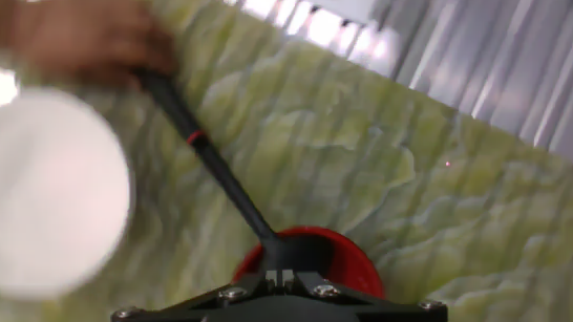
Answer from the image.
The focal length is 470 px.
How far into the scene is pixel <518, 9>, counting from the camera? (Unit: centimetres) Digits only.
56.2
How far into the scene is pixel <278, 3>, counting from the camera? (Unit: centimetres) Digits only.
57.1
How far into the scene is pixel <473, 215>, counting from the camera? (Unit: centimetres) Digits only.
53.7
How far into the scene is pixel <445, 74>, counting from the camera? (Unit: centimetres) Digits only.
55.6
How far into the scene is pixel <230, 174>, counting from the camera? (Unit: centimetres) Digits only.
49.6
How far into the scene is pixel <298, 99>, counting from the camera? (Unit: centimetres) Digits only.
55.9
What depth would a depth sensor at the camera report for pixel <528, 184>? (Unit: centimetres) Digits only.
53.9
